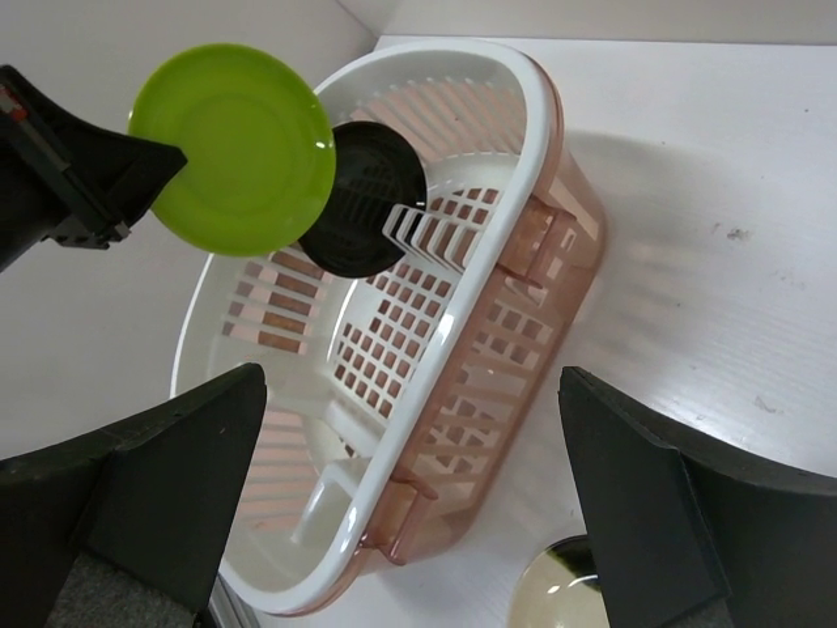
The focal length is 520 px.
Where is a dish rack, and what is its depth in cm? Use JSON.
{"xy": [382, 372], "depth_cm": 52.4}
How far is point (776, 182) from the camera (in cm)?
35.0
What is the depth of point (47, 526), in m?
0.07
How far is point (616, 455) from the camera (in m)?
0.10
